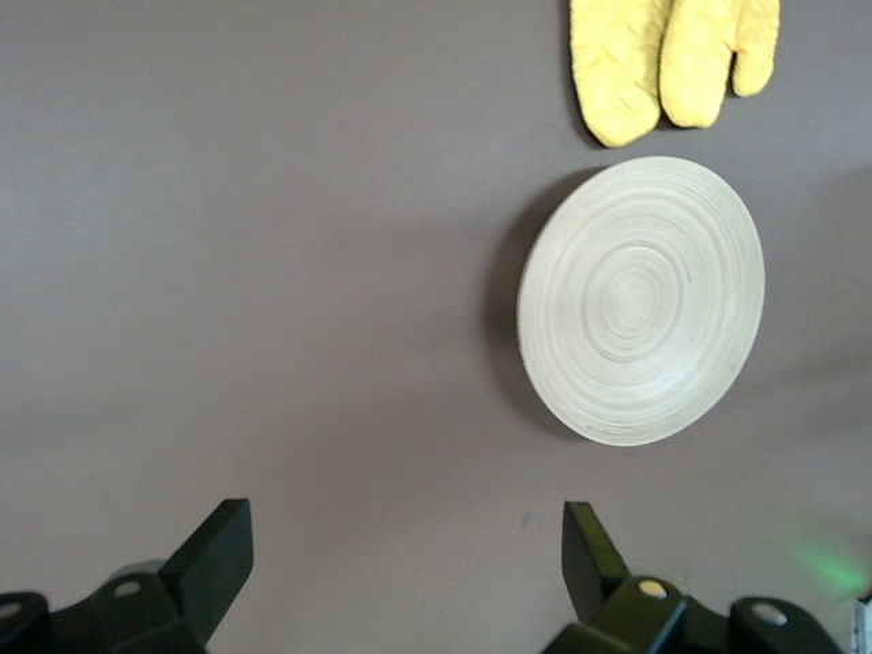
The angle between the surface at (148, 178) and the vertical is 90°.
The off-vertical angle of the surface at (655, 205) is 72°.
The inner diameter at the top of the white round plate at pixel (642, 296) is 28 cm.
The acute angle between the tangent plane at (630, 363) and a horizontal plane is 10°.
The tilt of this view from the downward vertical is 21°.
